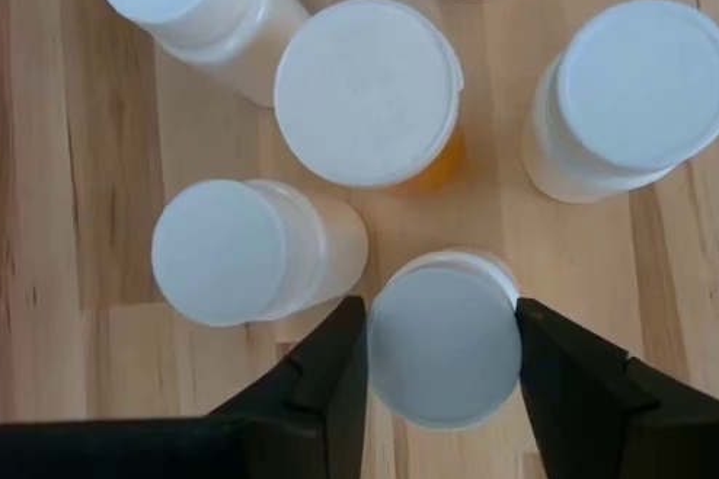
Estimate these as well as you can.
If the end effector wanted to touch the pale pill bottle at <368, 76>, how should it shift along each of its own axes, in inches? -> left: 0.7in; up: 2.0in; forward: 0.7in
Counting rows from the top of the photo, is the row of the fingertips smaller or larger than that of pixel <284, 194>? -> larger
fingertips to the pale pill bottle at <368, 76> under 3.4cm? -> nope
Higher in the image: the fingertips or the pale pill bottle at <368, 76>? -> the pale pill bottle at <368, 76>
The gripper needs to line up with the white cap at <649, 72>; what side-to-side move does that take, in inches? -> right: 1.5in
